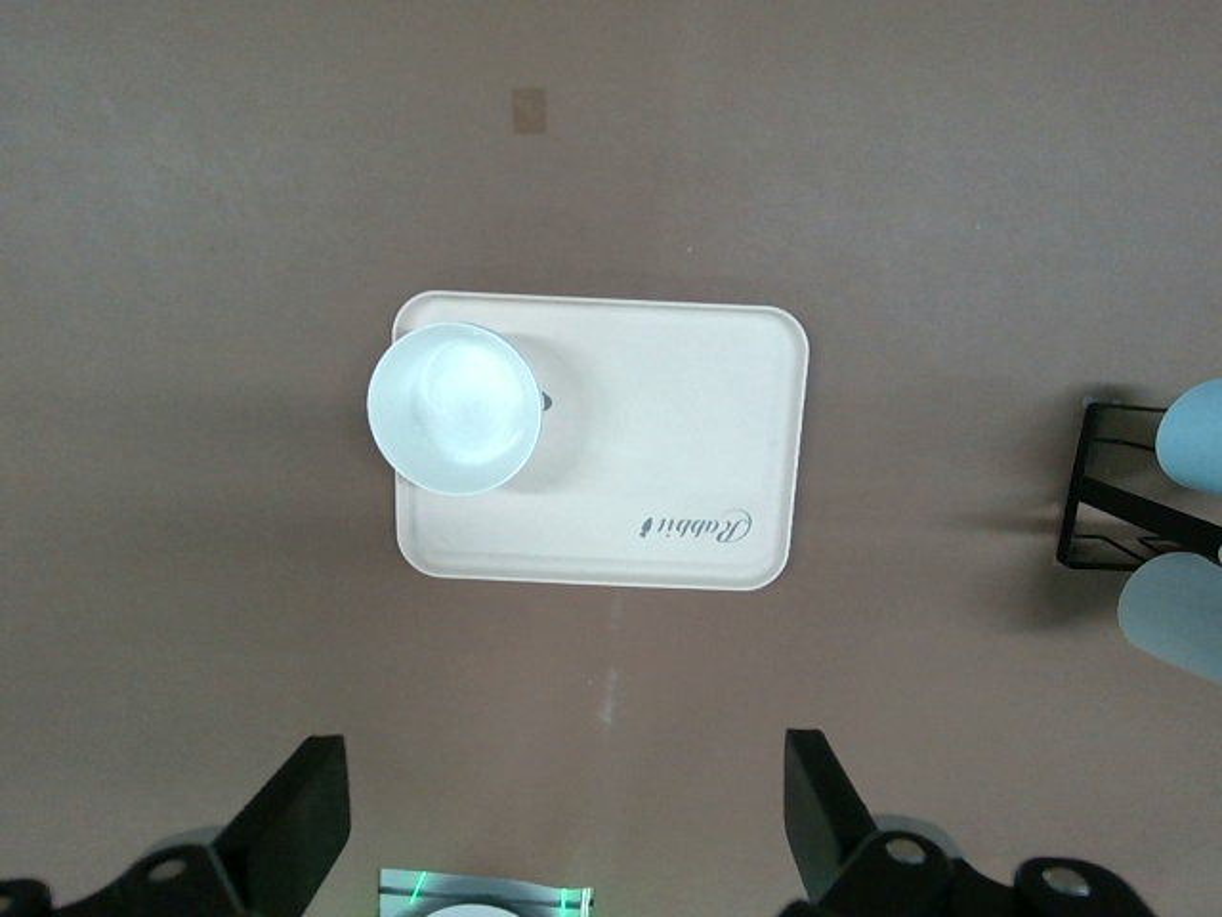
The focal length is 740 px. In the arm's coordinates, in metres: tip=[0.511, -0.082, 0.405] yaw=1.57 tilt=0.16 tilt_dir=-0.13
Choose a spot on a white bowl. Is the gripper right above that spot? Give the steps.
White bowl: pixel (455, 400)
Spot straight below the gripper: (614, 418)
Gap right in the picture ≈ -0.117 m
Gap up in the picture ≈ 0.018 m
Picture right, in the arm's axes = (cos(yaw), sin(yaw)) = (cos(1.57), sin(1.57)) = (0.001, 1.000)
Picture up, in the arm's axes = (-sin(yaw), cos(yaw)) = (-1.000, 0.001)
Move = gap right · picture right + gap up · picture up = -0.117 · (0.001, 1.000) + 0.018 · (-1.000, 0.001) = (-0.018, -0.117) m
Goal = tip + move = (0.511, -0.082) + (-0.018, -0.117) = (0.493, -0.199) m
Distance to move = √((-0.018)² + (-0.117)²) = 0.118 m
Lined up (within 0.02 m)? 0.118 ≥ 0.02, so no
